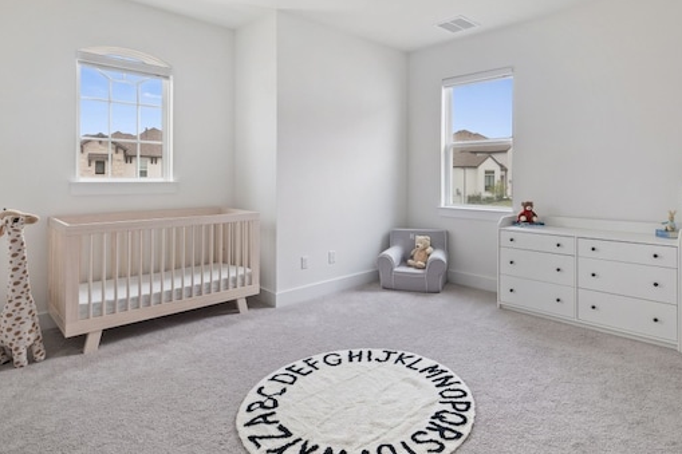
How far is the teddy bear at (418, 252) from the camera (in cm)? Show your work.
Edge pixels: (427, 235), (415, 268)
Actual size ≈ 35.6 cm
Size in the image = sqrt((427 - 415)^2 + (268 - 235)^2) = 35 px
Focal length ≈ 420 px
Distance = focal length * actual size / size in the image = 420 * 35.6 / 35 = 427.2 cm
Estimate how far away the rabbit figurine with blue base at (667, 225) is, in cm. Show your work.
Edge pixels: (669, 210), (670, 238)
Actual size ≈ 19.6 cm
Size in the image = sqrt((670 - 669)^2 + (238 - 210)^2) = 28 px
Distance = focal length * actual size / size in the image = 420 * 19.6 / 28 = 294.0 cm
